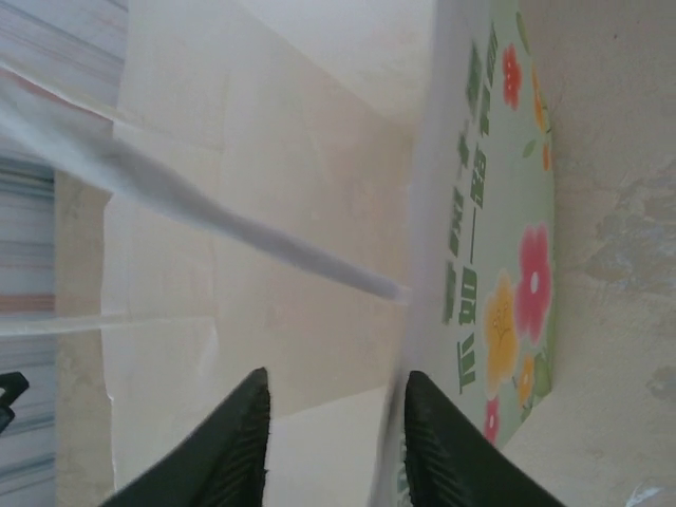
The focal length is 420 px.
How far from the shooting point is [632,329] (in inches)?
10.85

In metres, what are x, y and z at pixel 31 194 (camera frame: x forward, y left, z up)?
(0.846, 0.624, 0.115)

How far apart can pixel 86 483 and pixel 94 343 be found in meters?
0.22

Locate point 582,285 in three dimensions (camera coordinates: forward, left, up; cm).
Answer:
(29.4, -17.6, -2.5)

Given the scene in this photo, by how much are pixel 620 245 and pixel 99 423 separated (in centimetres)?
73.6

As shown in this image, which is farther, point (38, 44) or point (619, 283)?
point (38, 44)

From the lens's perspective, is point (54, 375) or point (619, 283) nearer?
point (619, 283)

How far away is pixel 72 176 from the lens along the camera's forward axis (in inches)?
30.88

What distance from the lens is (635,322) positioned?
0.902ft

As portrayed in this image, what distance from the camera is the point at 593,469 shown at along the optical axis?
0.924 ft

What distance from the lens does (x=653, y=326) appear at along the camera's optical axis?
27.0 centimetres

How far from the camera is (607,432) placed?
0.28 metres

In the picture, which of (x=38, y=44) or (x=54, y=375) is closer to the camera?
(x=38, y=44)

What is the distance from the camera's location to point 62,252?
784mm

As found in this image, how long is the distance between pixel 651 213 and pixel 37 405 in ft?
3.22

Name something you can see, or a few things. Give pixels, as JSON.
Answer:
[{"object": "thin handle", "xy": [243, 227]}]

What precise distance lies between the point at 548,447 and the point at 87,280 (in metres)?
0.73

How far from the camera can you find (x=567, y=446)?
11.46 inches
